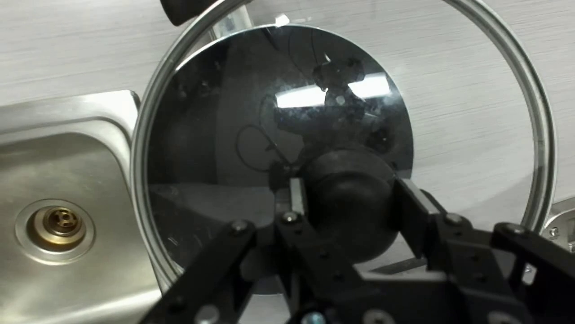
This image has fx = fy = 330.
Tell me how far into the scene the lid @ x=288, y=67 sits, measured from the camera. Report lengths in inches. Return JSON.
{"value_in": 7.7}
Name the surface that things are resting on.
A pale grey countertop
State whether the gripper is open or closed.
The gripper appears to be closed around a round dark knob.
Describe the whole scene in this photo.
A black gripper is at the round dark knob of a clear glass lid with a metal rim, above a dark, shiny round surface that looks like the inside of a pan. Beneath is a pale grey countertop, and a stainless steel sink with a brass-coloured drain is on the left.
